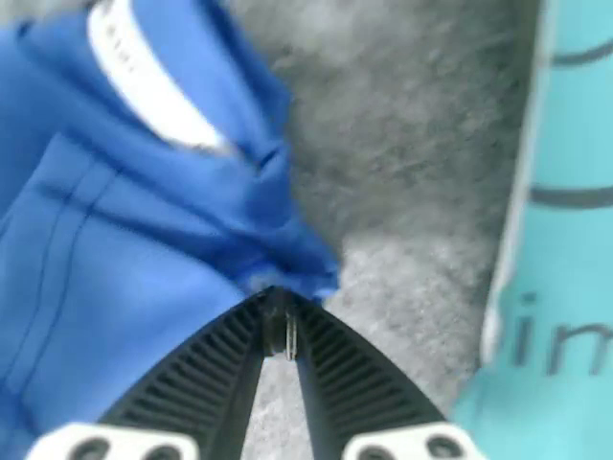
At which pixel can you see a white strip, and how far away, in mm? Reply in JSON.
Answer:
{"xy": [143, 85], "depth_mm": 110}

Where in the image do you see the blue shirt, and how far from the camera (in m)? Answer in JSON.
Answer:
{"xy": [115, 258], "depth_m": 0.127}

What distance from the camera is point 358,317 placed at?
15.1 cm

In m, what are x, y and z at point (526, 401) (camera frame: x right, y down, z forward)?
(0.045, 0.037, 0.093)

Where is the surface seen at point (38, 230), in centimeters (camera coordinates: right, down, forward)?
(-8.0, 0.0, 12.5)

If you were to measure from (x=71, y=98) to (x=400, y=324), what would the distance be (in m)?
0.12

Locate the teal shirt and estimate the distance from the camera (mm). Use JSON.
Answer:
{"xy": [565, 288], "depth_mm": 81}

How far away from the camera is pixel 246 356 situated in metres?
0.10

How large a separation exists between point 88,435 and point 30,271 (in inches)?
3.00

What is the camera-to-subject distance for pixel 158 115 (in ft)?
0.37

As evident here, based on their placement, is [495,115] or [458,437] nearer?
[458,437]

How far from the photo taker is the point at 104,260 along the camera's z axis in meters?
0.13

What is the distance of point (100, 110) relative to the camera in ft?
0.38

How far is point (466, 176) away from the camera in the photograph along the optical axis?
0.13 m

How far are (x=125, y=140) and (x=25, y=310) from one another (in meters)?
0.06

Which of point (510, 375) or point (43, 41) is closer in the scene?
point (510, 375)

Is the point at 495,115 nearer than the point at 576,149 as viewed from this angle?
No

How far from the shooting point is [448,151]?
13.1cm

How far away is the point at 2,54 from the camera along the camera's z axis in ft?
0.37

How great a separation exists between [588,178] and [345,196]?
7.3cm
